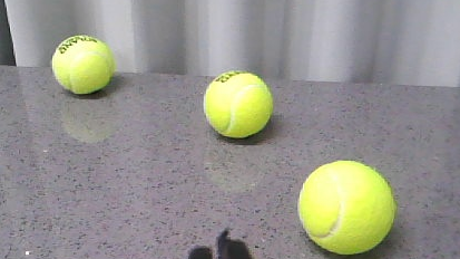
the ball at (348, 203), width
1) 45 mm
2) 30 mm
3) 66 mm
3)
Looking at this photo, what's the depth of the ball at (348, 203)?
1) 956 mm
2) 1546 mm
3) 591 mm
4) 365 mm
4)
